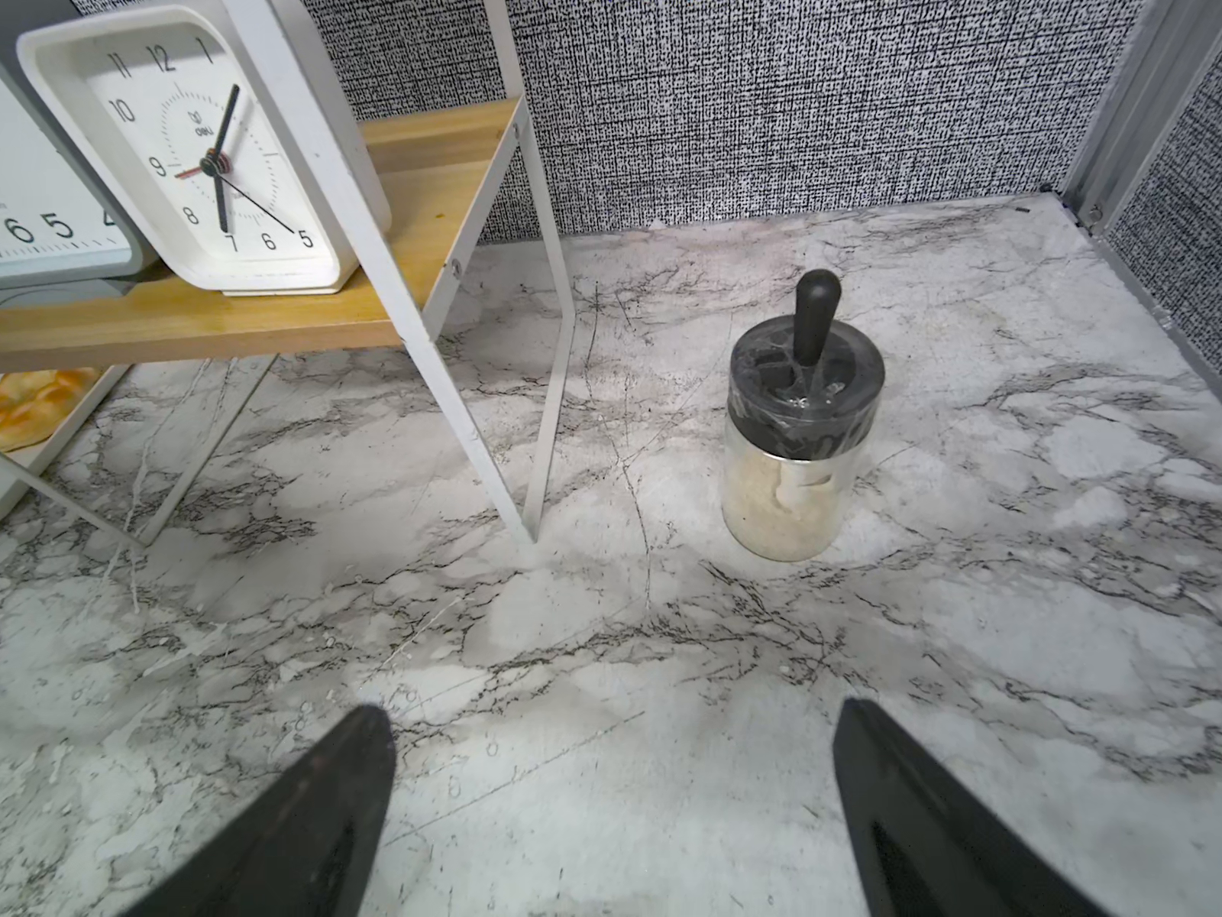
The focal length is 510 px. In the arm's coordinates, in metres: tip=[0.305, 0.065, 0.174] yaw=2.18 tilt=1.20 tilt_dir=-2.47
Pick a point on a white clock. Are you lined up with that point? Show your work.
White clock: pixel (145, 78)
Spot straight below the gripper: (674, 851)
Offset right in the image: about -0.153 m
Offset up in the image: about 0.176 m
Image right, in the arm's axes = (cos(yaw), sin(yaw)) = (cos(2.18), sin(2.18)) = (-0.572, 0.820)
Image up, in the arm's axes = (-sin(yaw), cos(yaw)) = (-0.820, -0.572)
Move = offset right * image right + offset up * image up = -0.153 * (-0.572, 0.820) + 0.176 * (-0.820, -0.572) = (-0.057, -0.226) m
New position = tip + move = (0.305, 0.065) + (-0.057, -0.226) = (0.248, -0.161) m
Distance to move = sqrt((-0.057)^2 + (-0.226)^2) = 0.233 m
Lined up (within 0.02 m)? 0.233 >= 0.02, so no
